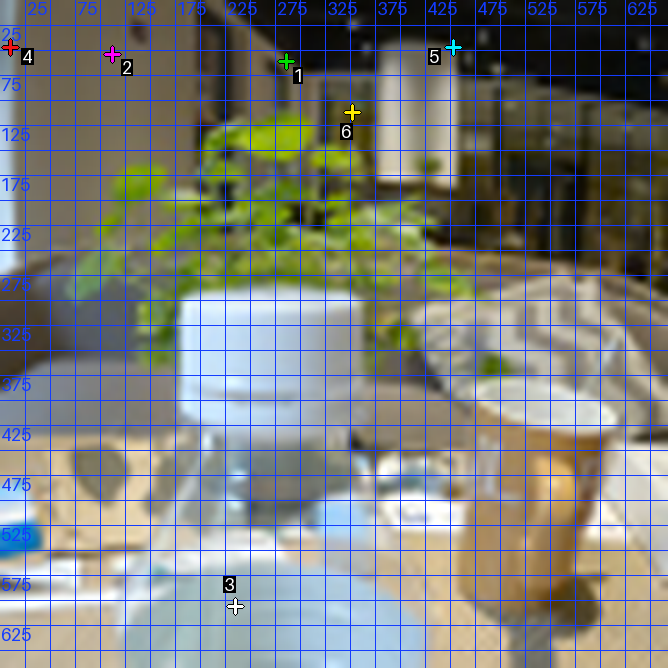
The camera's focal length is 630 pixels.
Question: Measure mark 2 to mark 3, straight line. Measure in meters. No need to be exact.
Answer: 2.7 meters

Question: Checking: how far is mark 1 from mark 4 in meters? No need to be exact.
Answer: 4.3 meters

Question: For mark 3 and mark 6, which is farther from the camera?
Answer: mark 6

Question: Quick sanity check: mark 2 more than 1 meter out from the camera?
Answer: yes

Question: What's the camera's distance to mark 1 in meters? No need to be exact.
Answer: 5.5 meters

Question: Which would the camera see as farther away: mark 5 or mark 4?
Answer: mark 5

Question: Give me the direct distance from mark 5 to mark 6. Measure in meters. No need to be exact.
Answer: 1.7 meters

